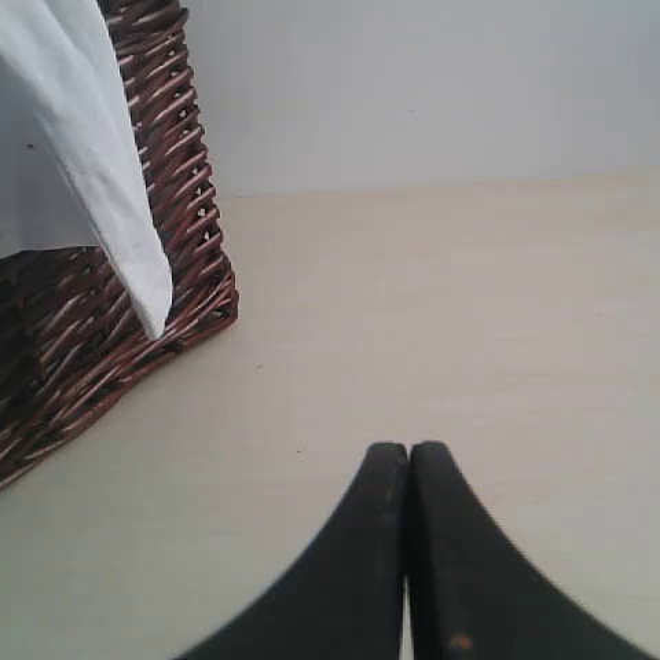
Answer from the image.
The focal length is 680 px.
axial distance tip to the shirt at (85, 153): 16.1 centimetres
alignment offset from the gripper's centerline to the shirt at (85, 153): left 11.8 centimetres, up 3.5 centimetres
